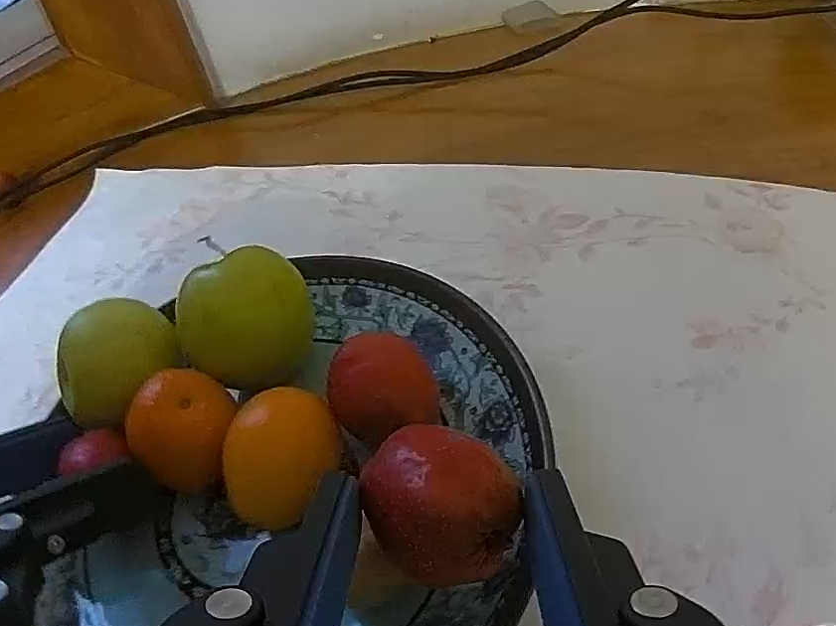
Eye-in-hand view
### In standard pixel coordinates, does the orange at pixel [281, 445] have a larger x-coordinate than the red fruit at pixel [441, 499]?
no

### Which half of the photo would a careless crop have to discard to lose the orange at pixel [281, 445], left or right?
left

